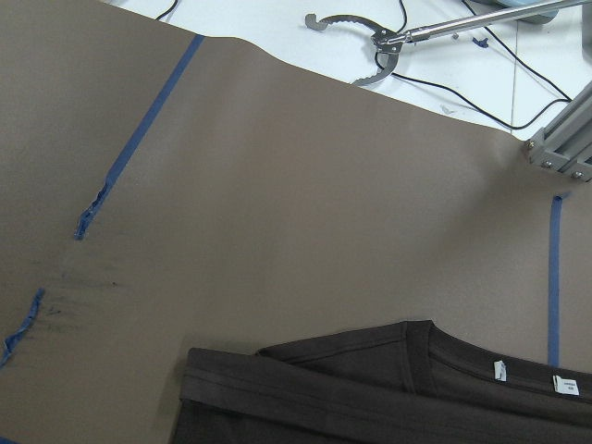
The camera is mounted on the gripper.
The spot at x=514, y=309 and the spot at x=24, y=367 differ in depth, and the closer of them is the spot at x=24, y=367.
The z-distance from the camera to the spot at x=306, y=117 is 43.0 centimeters.
Of the two, the spot at x=202, y=248 and the spot at x=6, y=425, the farther is the spot at x=202, y=248.
The spot at x=79, y=27 sits 44.2 centimeters from the camera.
